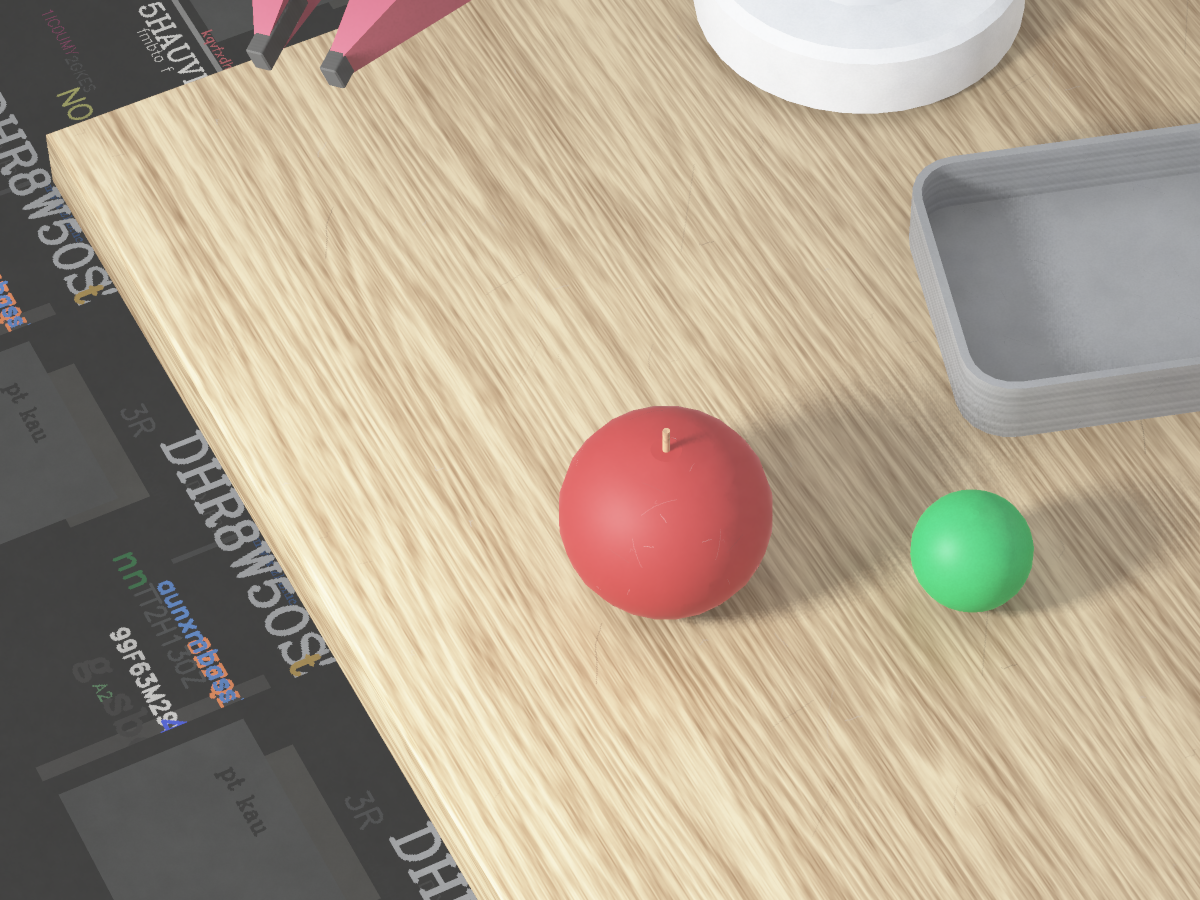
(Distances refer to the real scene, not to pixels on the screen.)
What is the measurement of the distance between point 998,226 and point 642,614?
0.24m

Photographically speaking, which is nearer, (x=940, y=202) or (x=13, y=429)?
(x=940, y=202)

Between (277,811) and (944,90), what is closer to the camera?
(944,90)

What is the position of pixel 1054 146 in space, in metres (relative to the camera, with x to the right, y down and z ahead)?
(0.170, -0.114, 1.591)

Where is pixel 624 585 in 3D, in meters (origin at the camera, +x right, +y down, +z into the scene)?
(0.008, 0.046, 1.448)

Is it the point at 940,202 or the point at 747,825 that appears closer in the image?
the point at 747,825

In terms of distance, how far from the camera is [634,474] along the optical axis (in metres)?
1.44

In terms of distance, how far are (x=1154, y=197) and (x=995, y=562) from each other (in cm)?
21.4

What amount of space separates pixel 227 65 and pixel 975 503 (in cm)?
152.8

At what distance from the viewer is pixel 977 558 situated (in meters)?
1.46

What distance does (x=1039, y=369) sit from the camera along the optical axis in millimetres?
1553

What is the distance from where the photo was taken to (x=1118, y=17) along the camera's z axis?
1672 millimetres

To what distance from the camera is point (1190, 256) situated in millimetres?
1588

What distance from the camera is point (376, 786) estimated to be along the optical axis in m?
2.53

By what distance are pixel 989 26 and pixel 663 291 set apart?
0.17 meters

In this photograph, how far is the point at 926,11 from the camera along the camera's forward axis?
1625mm

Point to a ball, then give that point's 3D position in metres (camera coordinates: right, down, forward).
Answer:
(972,550), at (0.128, 0.034, 1.456)

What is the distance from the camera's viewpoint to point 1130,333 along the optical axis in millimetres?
1564
